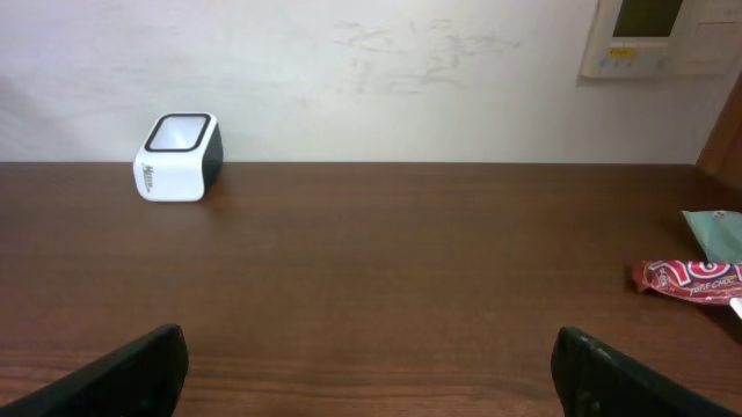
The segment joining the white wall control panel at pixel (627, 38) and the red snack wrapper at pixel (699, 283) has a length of 391 millimeters.
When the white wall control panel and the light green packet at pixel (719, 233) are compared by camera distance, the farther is the white wall control panel.
